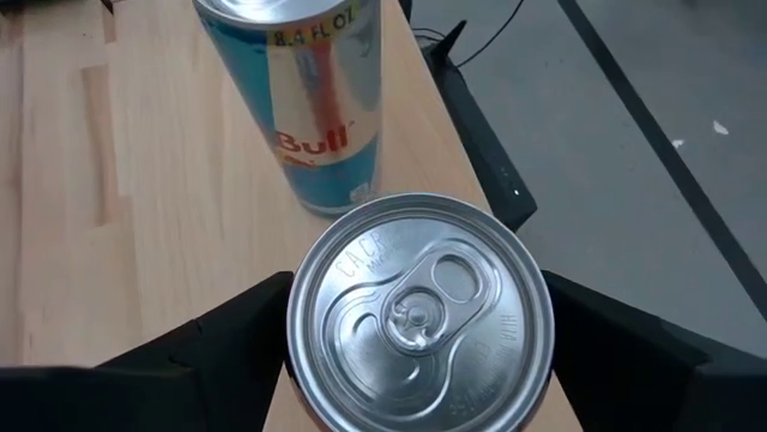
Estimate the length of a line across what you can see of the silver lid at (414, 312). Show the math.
True size ~ 5.6 cm
Opposite edges: (289, 312), (551, 312)
Apparent size = 551 - 289 = 262 px
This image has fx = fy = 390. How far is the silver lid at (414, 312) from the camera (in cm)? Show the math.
Depth = focal length * true size / apparent size = 390 * 5.6 / 262 = 8.3 cm
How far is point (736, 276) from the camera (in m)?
1.235
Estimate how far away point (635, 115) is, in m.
1.454
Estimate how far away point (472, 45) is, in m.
1.579
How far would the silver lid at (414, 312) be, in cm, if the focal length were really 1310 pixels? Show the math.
Depth = focal length * true size / apparent size = 1310 * 5.6 / 262 = 28.0 cm
